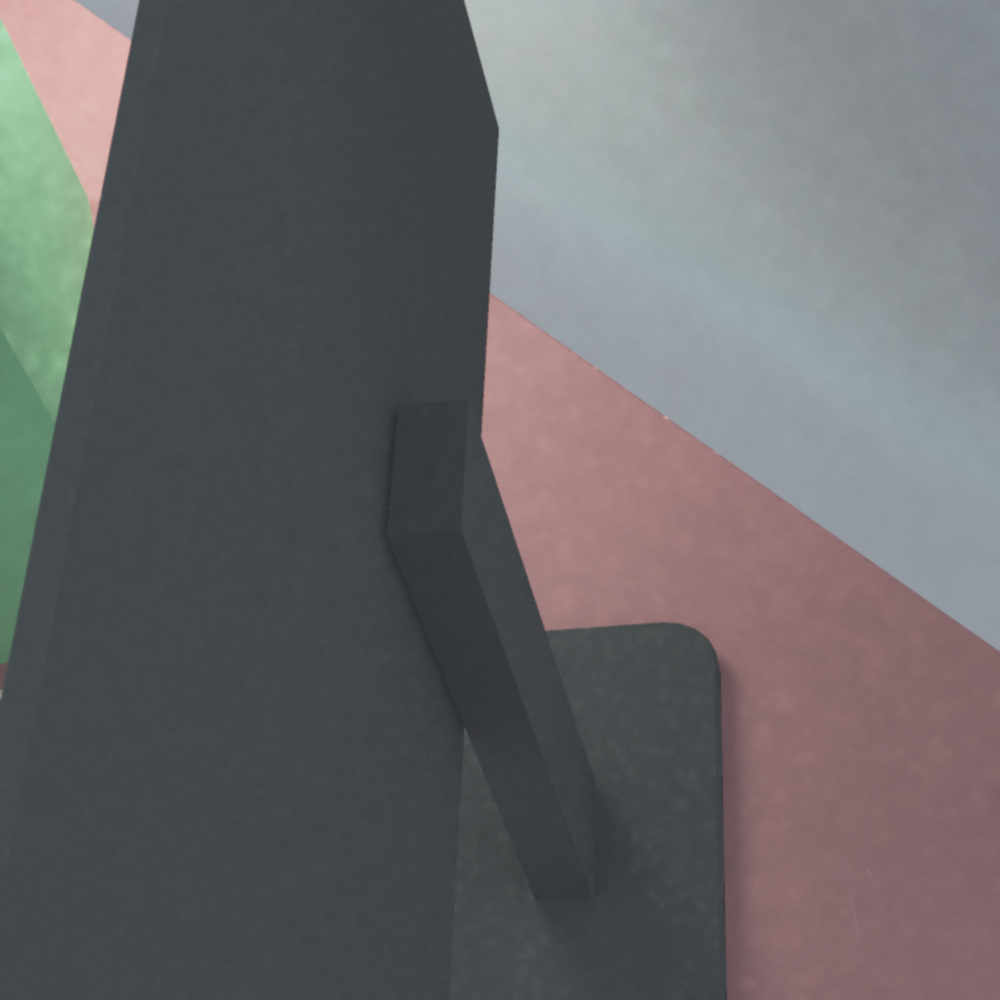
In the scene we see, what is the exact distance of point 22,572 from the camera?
3.477ft

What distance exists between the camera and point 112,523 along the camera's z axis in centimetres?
50.3

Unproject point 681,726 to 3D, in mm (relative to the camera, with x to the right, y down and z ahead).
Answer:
(80, 99, 1002)

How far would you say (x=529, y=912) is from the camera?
963 millimetres

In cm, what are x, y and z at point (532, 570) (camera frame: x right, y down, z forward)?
(1.5, 3.3, 107.9)

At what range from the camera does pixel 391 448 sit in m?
0.777

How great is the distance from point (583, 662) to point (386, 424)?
28.8 cm

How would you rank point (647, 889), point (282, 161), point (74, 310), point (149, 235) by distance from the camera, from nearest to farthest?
1. point (149, 235)
2. point (282, 161)
3. point (647, 889)
4. point (74, 310)

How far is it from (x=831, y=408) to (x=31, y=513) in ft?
1.349

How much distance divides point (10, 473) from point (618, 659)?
0.283 meters

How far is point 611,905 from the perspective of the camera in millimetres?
957

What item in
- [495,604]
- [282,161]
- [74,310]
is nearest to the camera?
[282,161]

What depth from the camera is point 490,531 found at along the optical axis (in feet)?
2.623

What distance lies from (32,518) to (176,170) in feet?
1.610

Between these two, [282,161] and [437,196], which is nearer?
[282,161]

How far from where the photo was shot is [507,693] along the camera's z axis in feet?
2.724

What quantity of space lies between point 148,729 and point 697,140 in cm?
64.2

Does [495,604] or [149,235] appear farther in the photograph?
[495,604]

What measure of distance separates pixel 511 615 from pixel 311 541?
17.4 centimetres

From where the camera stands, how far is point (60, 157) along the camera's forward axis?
48.72 inches

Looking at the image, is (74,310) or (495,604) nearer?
(495,604)

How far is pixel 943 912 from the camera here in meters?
0.937

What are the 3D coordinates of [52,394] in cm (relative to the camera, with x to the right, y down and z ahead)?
(-19.7, -4.6, 100.4)
